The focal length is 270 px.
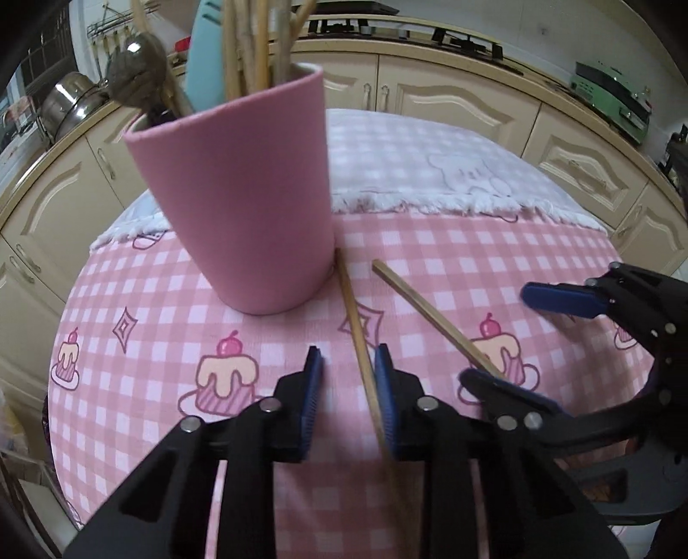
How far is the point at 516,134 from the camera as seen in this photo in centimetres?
48.2

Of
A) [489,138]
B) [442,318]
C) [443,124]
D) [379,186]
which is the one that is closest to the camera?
[442,318]

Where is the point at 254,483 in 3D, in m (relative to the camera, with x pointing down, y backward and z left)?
(0.047, -0.048, 0.022)

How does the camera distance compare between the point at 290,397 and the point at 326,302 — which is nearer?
the point at 290,397

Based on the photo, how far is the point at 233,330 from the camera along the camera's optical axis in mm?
138

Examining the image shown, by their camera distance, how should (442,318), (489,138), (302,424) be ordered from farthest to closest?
(489,138) > (442,318) > (302,424)

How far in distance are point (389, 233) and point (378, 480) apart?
148mm

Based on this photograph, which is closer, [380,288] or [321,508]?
[321,508]

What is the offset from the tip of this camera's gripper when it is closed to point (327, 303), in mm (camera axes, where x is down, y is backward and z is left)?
(-26, -17, 11)

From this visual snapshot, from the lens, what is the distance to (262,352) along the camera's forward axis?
0.432 feet

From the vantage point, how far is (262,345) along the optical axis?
13.4 cm

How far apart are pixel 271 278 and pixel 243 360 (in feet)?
0.158

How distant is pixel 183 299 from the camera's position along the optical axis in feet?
0.485

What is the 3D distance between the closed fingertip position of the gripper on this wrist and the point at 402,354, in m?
0.029

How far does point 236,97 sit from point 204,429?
13.6 centimetres

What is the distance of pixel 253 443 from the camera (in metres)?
0.061

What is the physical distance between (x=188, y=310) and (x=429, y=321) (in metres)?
0.145

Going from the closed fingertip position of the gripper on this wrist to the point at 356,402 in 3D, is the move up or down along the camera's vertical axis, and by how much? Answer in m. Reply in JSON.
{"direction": "down", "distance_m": 0.020}

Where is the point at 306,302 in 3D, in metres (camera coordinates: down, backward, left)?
(0.008, -0.148, 0.022)

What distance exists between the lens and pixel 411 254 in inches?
6.55

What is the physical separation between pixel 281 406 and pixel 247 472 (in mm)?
29

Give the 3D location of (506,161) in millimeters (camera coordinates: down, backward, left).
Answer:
(-148, -243, -187)

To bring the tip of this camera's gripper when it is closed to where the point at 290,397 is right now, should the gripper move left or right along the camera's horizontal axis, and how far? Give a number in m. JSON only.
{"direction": "left", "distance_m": 0.020}

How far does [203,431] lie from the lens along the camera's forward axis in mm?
65

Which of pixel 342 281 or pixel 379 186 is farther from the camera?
pixel 379 186

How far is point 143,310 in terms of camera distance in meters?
0.142

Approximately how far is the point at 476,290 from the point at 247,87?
17.1 centimetres
